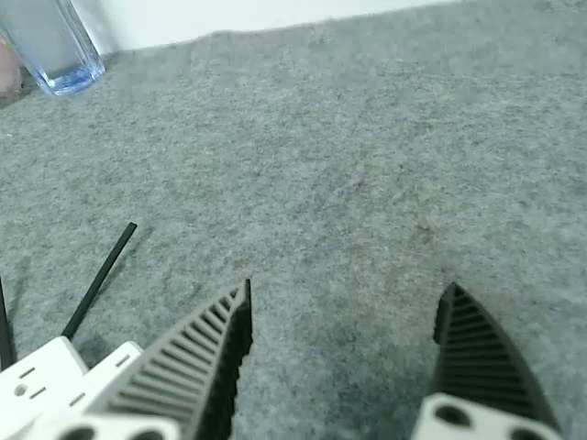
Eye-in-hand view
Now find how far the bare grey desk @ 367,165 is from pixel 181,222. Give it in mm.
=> Straight line: 125mm.
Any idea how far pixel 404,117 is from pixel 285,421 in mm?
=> Close to 213mm.
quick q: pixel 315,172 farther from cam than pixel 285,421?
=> Yes.
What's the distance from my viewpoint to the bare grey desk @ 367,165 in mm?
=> It's roughly 270mm from the lens.
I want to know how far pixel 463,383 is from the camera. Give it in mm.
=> The camera is 84mm from pixel 463,383.
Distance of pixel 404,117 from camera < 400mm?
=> Yes.
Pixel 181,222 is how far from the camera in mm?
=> That's 261mm.
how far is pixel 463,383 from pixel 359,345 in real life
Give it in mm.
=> Straight line: 113mm.
